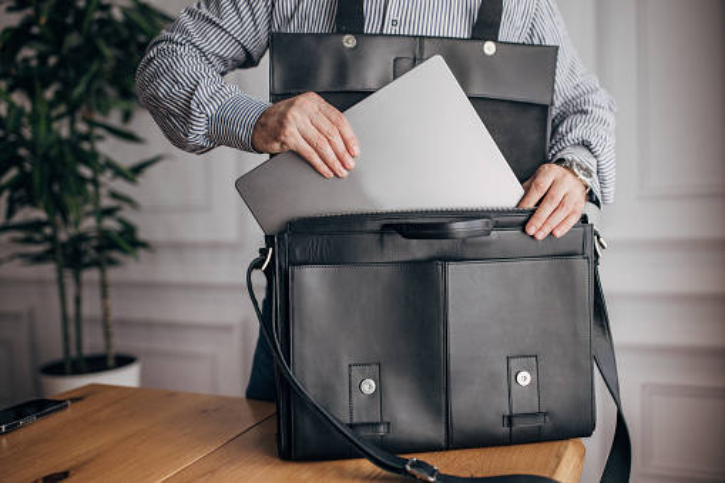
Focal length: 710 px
nearest to cam (the silver laptop at pixel (x=393, y=158)|the plant pot at pixel (x=91, y=376)):
The silver laptop.
the plant pot at pixel (x=91, y=376) max extent:
0.28 metres.
the silver laptop at pixel (x=393, y=158) real-world length:
0.30 metres.
